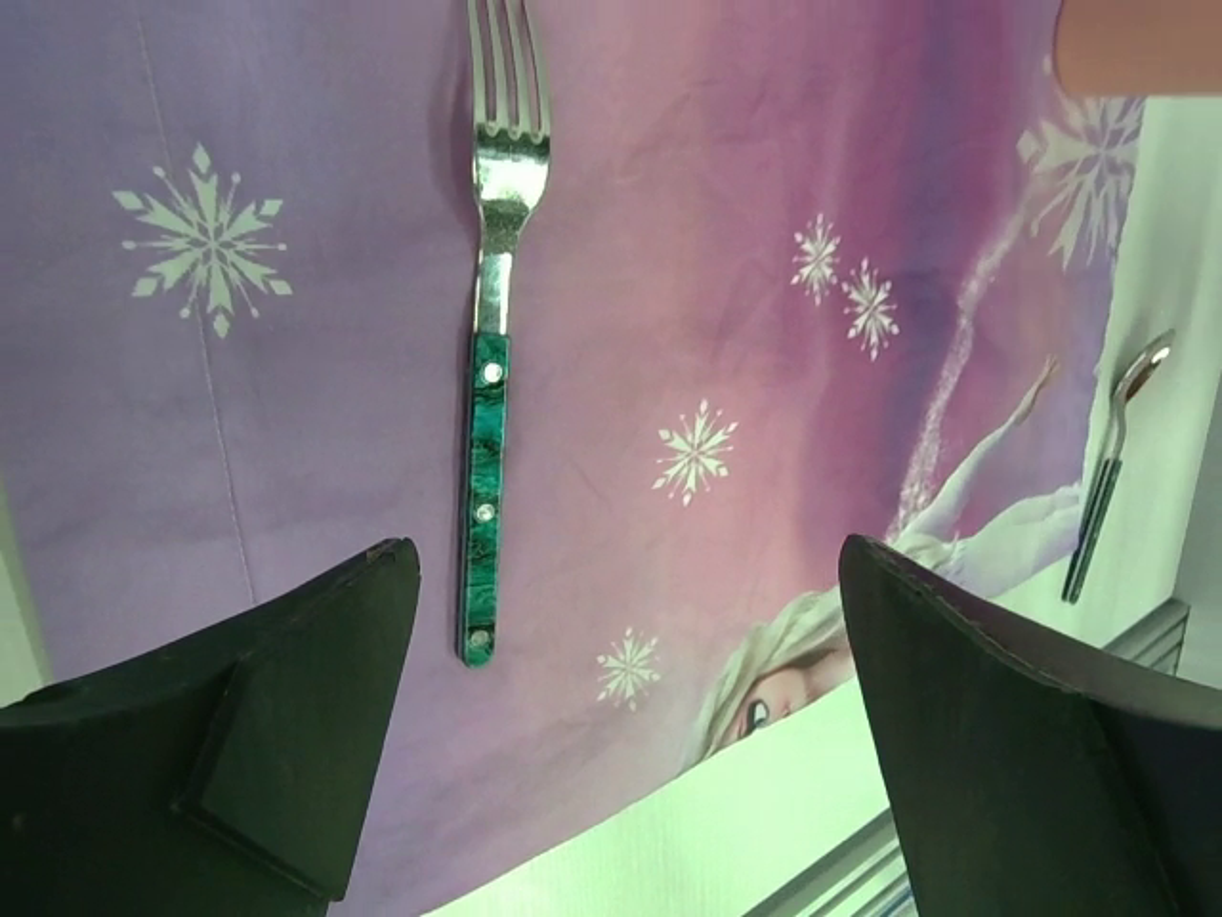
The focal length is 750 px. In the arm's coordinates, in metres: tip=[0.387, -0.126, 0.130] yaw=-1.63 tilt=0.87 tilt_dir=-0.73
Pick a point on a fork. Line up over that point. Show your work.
Fork: pixel (487, 440)
Spot straight below the gripper: (426, 460)
Gap right in the image ≈ 0.020 m
Gap up in the image ≈ 0.004 m
Image right, in the arm's axes = (cos(yaw), sin(yaw)) = (cos(-1.63), sin(-1.63)) = (-0.059, -0.998)
Image up, in the arm's axes = (-sin(yaw), cos(yaw)) = (0.998, -0.059)
Move = gap right × image right + gap up × image up = 0.020 × (-0.059, -0.998) + 0.004 × (0.998, -0.059) = (0.003, -0.020) m
Goal = tip + move = (0.387, -0.126) + (0.003, -0.020) = (0.390, -0.146) m
Length of the move = √(0.003² + (-0.020)²) = 0.02022 m
Lined up before the move (within 0.02 m)? 0.02022 ≥ 0.02, so no
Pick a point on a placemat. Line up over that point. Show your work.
Placemat: pixel (764, 230)
Spot straight below the gripper: (426, 460)
Gap right in the image ≈ 0.141 m
Gap up in the image ≈ 0.072 m
Image right, in the arm's axes = (cos(yaw), sin(yaw)) = (cos(-1.63), sin(-1.63)) = (-0.059, -0.998)
Image up, in the arm's axes = (-sin(yaw), cos(yaw)) = (0.998, -0.059)
Move = gap right × image right + gap up × image up = 0.141 × (-0.059, -0.998) + 0.072 × (0.998, -0.059) = (0.064, -0.145) m
Goal = tip + move = (0.387, -0.126) + (0.064, -0.145) = (0.451, -0.271) m
Length of the move = √(0.064² + (-0.145)²) = 0.158 m
Lined up before the move (within 0.02 m)? 0.158 ≥ 0.02, so no
